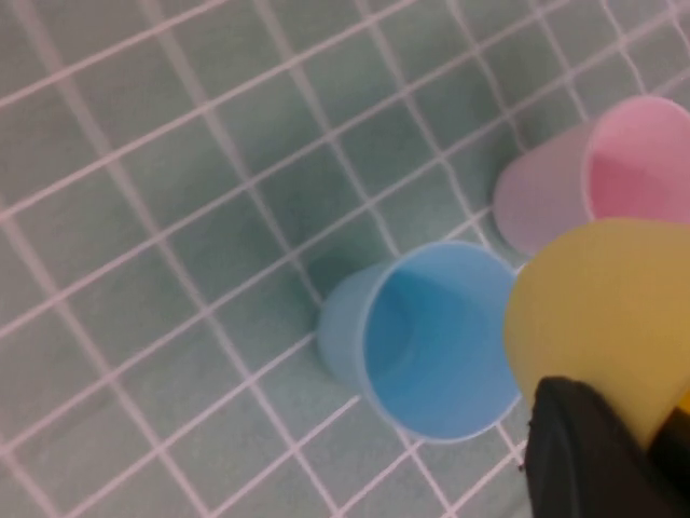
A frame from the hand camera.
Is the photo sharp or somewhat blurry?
Somewhat blurry

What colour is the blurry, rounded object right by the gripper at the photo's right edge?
Yellow

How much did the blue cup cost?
Can't tell from the photo

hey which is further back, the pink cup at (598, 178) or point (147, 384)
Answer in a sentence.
Between the pink cup at (598, 178) and point (147, 384), the object deeper in the scene is the pink cup at (598, 178).

